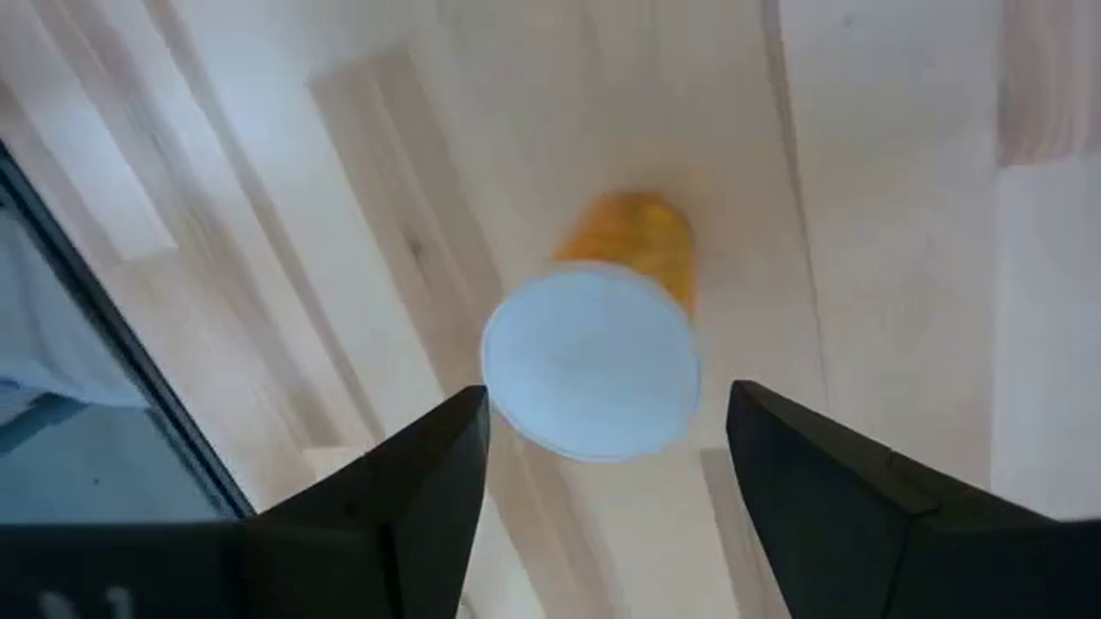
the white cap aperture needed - 4.4 centimeters
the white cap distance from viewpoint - 11.0 centimeters
